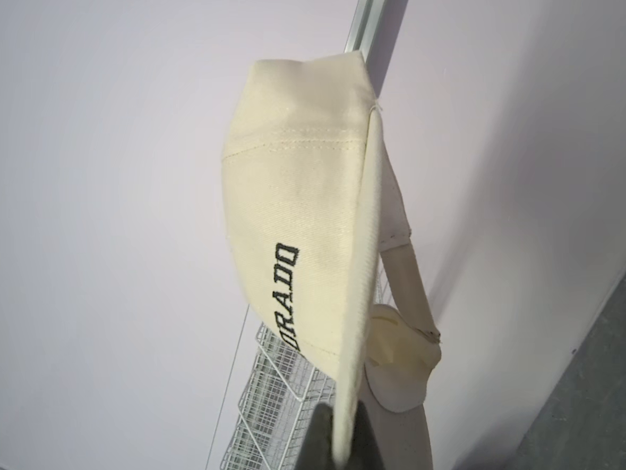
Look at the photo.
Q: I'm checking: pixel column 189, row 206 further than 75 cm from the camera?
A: nope
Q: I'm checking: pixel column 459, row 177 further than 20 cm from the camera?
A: yep
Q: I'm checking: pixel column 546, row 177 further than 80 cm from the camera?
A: nope
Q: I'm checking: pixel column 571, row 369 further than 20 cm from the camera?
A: yep
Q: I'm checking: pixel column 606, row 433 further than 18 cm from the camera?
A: yep
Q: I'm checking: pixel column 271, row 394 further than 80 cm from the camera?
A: nope
